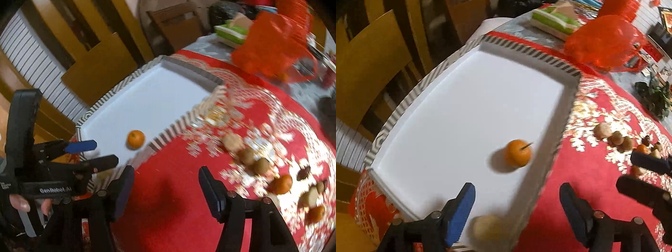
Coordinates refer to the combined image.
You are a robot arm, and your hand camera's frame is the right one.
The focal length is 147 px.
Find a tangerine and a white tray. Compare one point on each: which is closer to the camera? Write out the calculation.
Tangerine: pixel (519, 156), depth ~ 16.1 cm
White tray: pixel (530, 50), depth ~ 24.0 cm
Compare the depths: 16.1 < 24.0
Closer: tangerine
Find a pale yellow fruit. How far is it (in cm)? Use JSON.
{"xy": [489, 227], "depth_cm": 13.9}
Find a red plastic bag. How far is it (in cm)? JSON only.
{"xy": [601, 40], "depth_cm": 23.8}
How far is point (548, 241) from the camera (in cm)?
15.7
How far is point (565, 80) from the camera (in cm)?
25.6
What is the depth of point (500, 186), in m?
0.17
